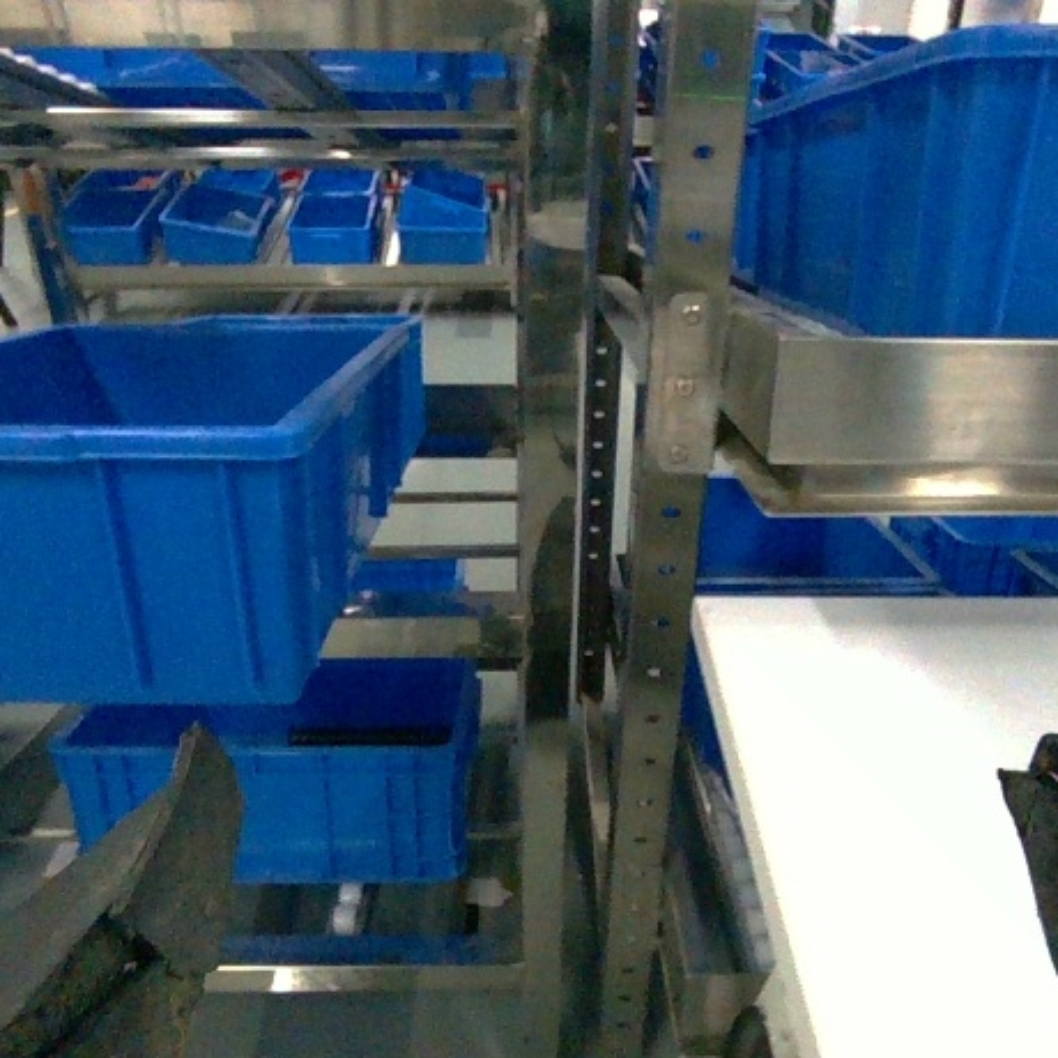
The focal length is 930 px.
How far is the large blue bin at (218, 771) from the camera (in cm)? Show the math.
Actual size ≈ 41.4 cm
Edge pixels: (60, 771), (468, 771)
Size in pixels = 468 - 60 = 408 px
Depth = focal length × actual size / size in pixels = 930 × 41.4 / 408 = 94.4 cm
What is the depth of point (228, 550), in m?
0.51
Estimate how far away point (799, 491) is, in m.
0.56
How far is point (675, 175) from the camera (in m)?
0.57
